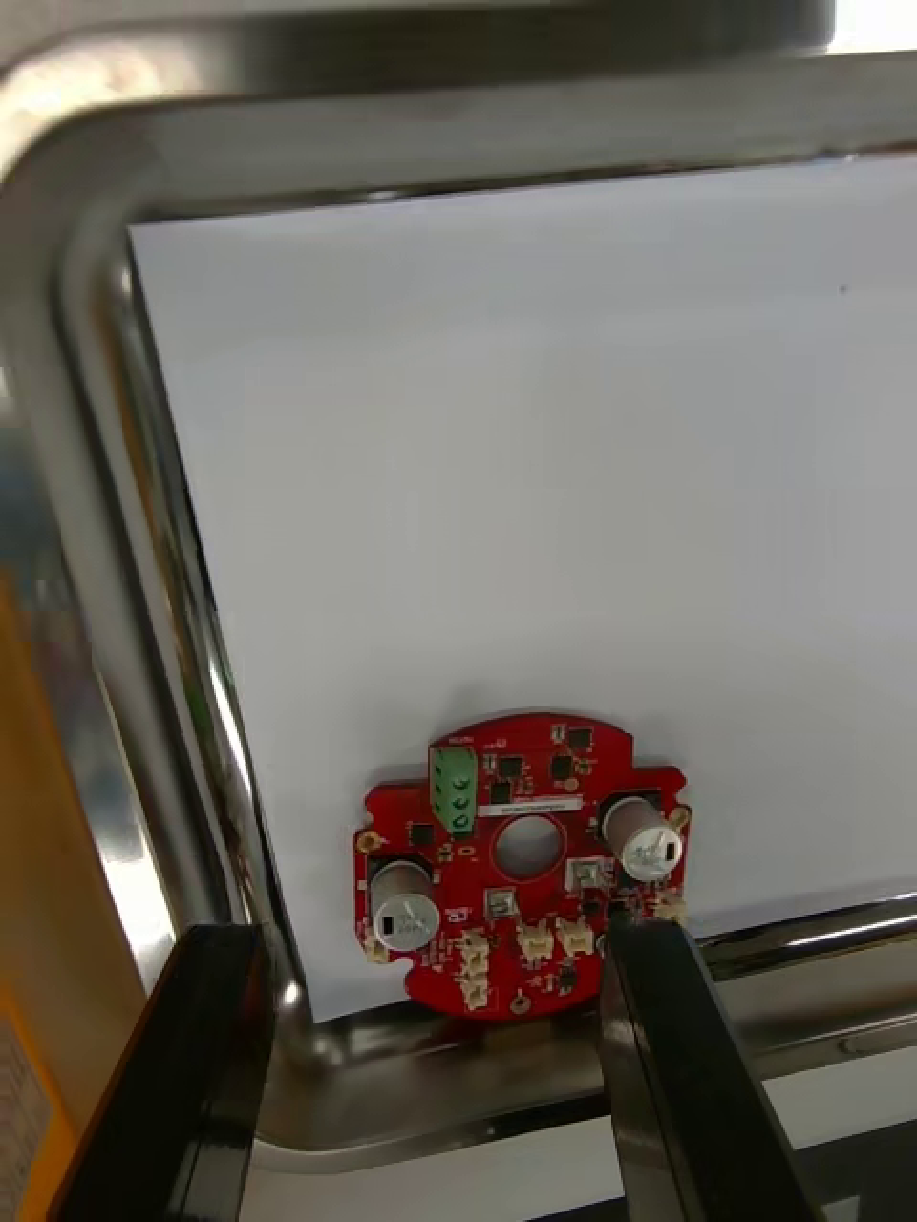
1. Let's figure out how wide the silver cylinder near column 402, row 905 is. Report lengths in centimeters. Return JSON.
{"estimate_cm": 1.6}
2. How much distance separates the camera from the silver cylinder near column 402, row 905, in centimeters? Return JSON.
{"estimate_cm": 17.8}
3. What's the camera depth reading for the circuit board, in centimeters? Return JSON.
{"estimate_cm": 20.1}
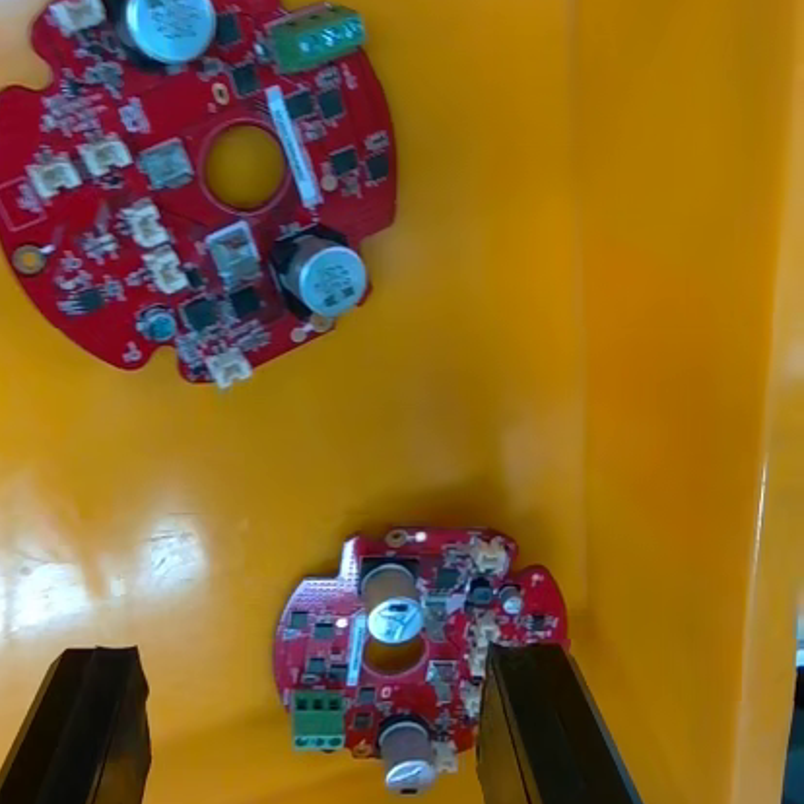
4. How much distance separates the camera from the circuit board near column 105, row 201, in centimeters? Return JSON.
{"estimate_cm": 15.9}
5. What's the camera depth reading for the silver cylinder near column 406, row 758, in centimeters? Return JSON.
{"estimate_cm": 23.4}
